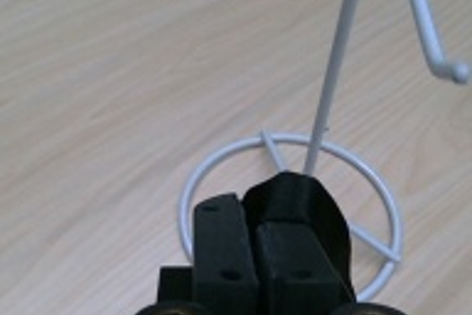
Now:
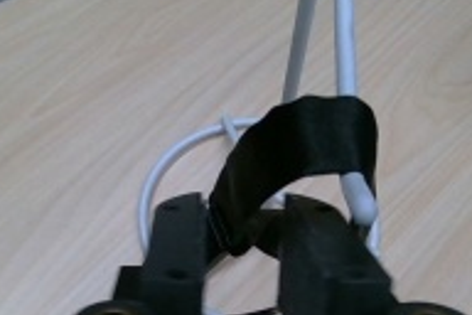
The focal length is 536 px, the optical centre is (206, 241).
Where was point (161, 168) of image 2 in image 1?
[202, 170]
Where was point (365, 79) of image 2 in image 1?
[394, 109]
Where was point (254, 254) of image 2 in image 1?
hidden
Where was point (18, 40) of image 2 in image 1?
[83, 55]
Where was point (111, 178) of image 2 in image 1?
[157, 176]
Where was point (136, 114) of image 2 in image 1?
[183, 123]
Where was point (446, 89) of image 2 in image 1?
[470, 123]
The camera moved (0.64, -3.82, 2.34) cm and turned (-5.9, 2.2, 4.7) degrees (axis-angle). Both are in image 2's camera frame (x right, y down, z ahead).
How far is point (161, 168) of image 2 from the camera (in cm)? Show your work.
In image 1: (202, 170)
Lens distortion: small
Without the rotation = (202, 170) rotated by (5.9, -2.2, -4.7) degrees = (173, 114)
Disparity in y = 114 - 168 = -54 px
Pixels from centre = 114 - 241 = -127 px
Depth = (focal length × move down - pixels from centre × move ahead) / disparity = (536 × (-3.82) - (-127) × 2.34) / (-54) = (-2047.52 - (-297.18)) / (-54) = -1750.34 / (-54) = 32.4 cm
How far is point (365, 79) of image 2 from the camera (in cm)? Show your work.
In image 1: (394, 109)
Lens distortion: small
Without the rotation = (394, 109) rotated by (5.9, -2.2, -4.7) degrees = (363, 36)
Disparity in y = 36 - 79 = -43 px
Pixels from centre = 36 - 241 = -205 px
Depth = (focal length × move down - pixels from centre × move ahead) / disparity = (536 × (-3.82) - (-205) × 2.34) / (-43) = (-2047.52 - (-479.7)) / (-43) = -1567.82 / (-43) = 36.5 cm
